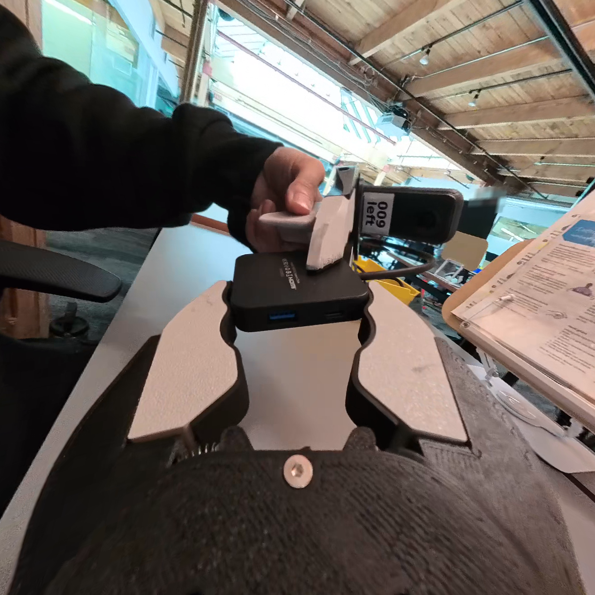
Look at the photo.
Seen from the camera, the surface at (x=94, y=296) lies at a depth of 14 in.
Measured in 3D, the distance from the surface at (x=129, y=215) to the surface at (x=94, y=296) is 7 in.
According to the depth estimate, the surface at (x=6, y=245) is 14 in from the camera.
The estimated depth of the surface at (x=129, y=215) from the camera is 10 in.
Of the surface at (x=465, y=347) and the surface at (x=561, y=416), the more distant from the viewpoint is the surface at (x=561, y=416).
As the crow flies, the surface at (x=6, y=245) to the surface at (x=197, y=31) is 209 in.
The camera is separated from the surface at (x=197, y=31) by 148 in.
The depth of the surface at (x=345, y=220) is 6 in.
